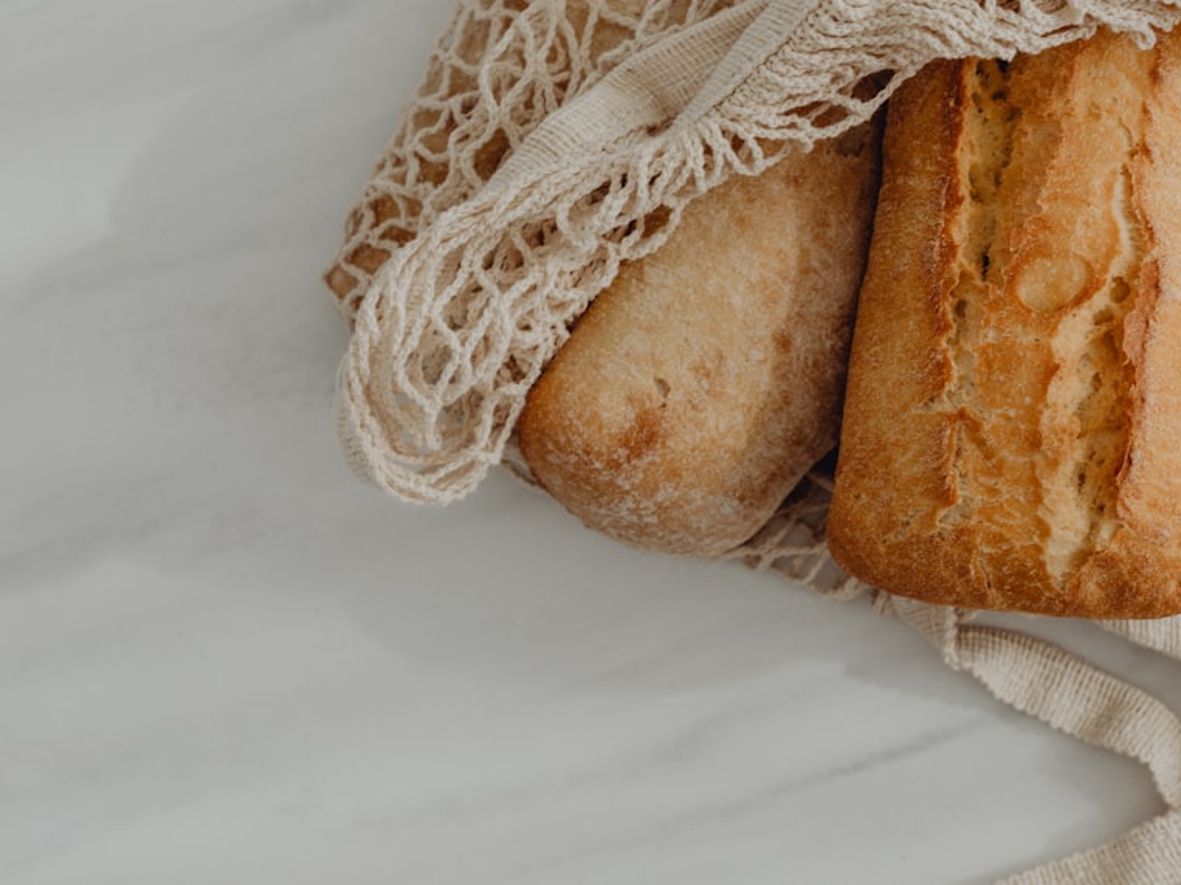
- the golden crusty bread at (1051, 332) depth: 51.9 cm
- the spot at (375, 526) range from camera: 63.6 cm
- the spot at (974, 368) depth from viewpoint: 52.6 cm
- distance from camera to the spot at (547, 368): 56.2 cm
